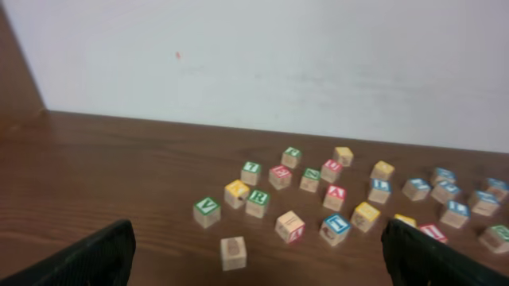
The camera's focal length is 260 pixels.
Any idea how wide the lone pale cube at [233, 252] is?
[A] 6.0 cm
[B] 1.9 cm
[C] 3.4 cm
[C]
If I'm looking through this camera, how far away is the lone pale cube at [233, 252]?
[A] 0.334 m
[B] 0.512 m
[A]
